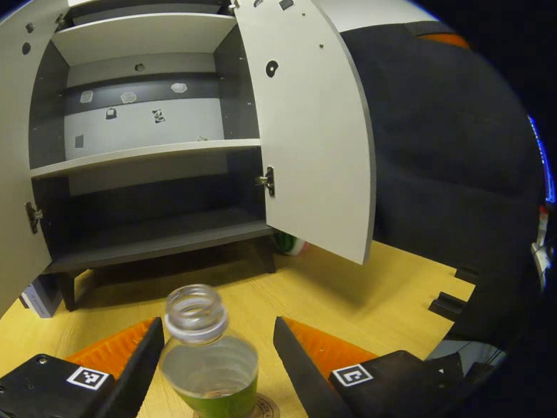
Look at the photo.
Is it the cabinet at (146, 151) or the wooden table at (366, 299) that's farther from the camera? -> That would be the wooden table.
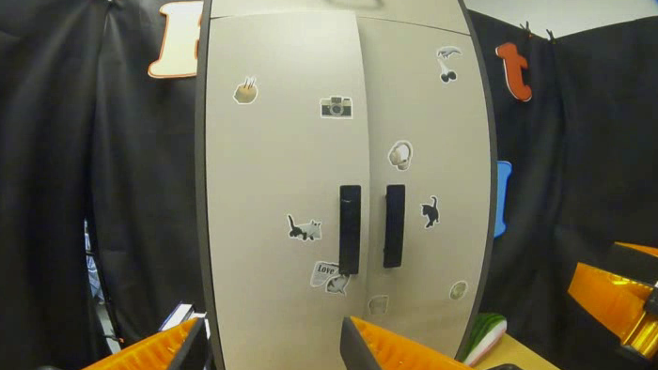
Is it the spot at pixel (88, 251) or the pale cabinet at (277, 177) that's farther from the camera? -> That would be the spot at pixel (88, 251).
